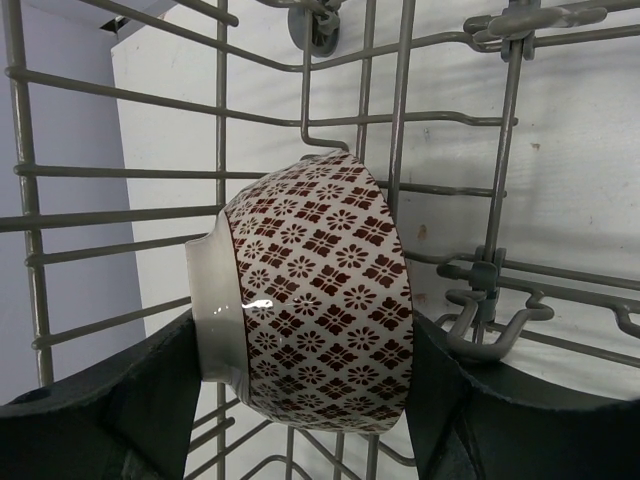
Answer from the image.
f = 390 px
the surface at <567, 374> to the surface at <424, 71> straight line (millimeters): 168
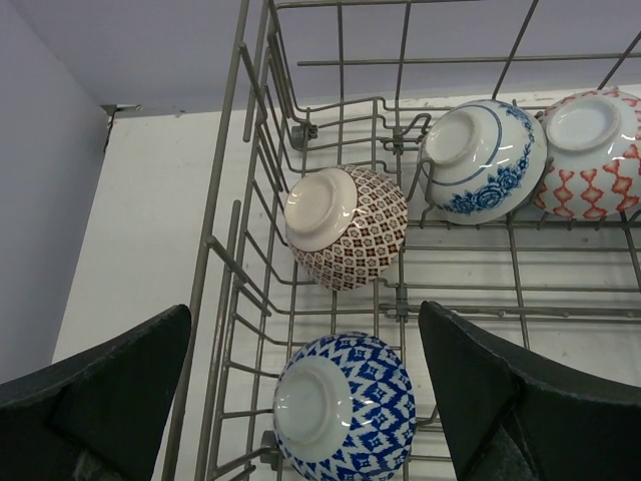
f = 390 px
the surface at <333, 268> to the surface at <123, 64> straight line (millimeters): 383
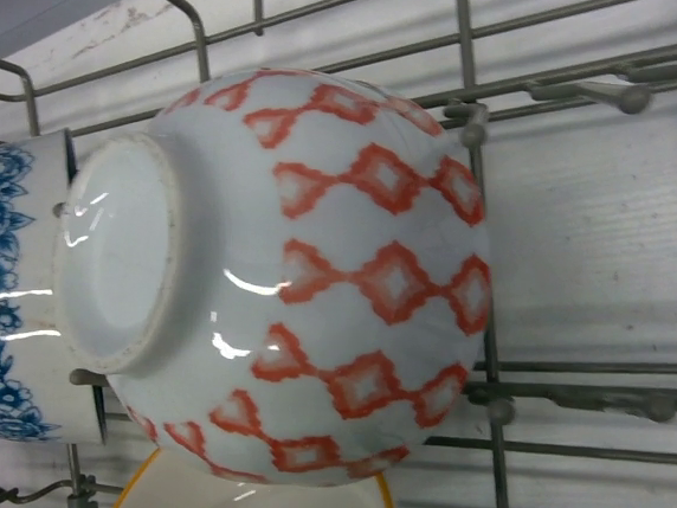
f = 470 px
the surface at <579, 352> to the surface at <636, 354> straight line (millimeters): 17
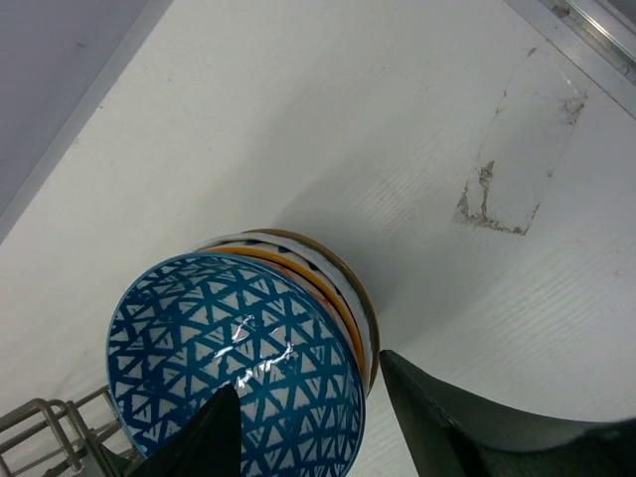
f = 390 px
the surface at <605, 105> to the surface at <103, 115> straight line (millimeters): 325
